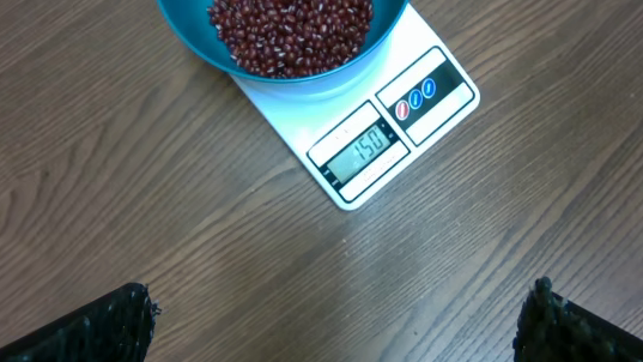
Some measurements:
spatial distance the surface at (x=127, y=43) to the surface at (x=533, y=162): 36.7 cm
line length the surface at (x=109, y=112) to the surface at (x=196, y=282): 16.3 cm
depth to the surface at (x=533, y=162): 32.7 cm
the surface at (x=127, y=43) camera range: 34.1 cm
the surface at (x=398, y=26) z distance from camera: 31.2 cm
